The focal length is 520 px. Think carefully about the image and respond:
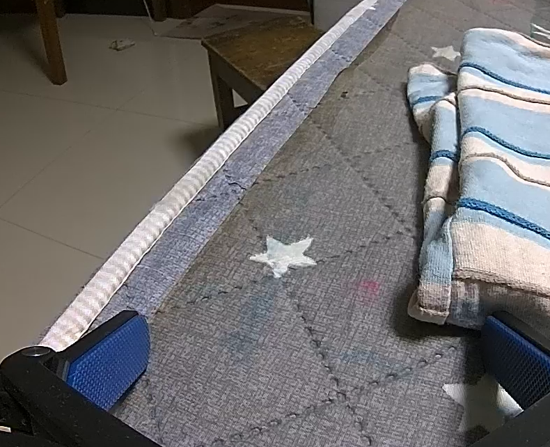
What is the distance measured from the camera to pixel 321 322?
16.7cm

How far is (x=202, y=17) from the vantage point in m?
2.37

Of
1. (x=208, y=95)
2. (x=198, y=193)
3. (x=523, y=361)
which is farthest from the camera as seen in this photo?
(x=208, y=95)

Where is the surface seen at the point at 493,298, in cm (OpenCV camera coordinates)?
(6.3, 2.2, 14.1)

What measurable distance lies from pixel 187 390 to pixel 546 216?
0.13 meters

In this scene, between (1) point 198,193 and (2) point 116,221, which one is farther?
(2) point 116,221

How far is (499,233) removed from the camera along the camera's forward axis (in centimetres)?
14.8

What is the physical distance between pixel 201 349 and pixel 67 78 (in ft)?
6.65

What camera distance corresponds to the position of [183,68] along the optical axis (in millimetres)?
1908

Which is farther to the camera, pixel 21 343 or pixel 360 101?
pixel 21 343

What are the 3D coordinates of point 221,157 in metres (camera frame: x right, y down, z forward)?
(-0.025, -0.031, 0.242)

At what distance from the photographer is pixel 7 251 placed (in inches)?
46.66

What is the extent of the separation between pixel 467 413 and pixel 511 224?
0.06 m

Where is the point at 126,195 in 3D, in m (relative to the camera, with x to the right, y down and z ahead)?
(-0.392, -0.070, 1.337)

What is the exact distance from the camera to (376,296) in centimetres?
17.4

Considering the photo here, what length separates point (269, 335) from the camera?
0.536 feet

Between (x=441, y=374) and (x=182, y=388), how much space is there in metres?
0.08

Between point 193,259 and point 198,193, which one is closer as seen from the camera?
point 193,259

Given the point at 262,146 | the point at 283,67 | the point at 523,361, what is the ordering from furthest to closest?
the point at 283,67, the point at 262,146, the point at 523,361

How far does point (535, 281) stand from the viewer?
5.39 inches

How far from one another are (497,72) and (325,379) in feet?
0.60

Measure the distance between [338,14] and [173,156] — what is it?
0.60 meters

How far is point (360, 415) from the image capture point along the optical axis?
0.459ft
